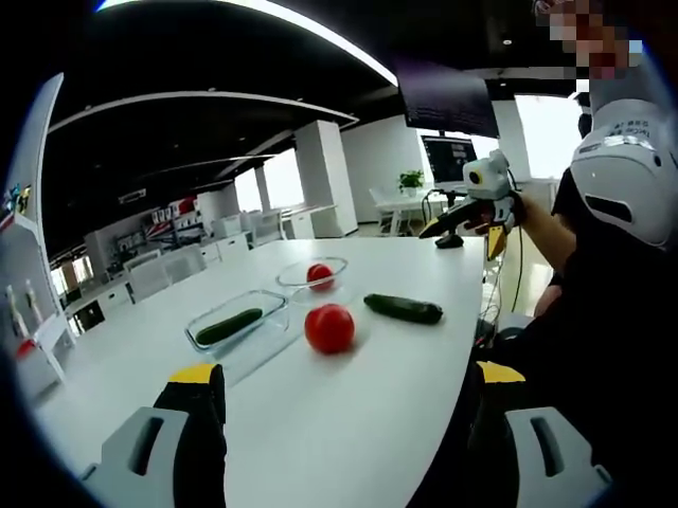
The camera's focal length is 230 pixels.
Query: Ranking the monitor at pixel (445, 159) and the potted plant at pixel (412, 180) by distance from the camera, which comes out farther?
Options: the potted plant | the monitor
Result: the potted plant
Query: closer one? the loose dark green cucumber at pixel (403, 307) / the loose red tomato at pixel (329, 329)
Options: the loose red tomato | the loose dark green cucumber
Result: the loose red tomato
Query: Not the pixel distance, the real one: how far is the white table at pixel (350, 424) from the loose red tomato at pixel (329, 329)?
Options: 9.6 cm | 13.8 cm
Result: 13.8 cm
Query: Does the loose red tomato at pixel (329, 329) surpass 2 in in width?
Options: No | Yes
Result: Yes
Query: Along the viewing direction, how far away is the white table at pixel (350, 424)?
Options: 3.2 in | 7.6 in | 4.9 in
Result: 7.6 in
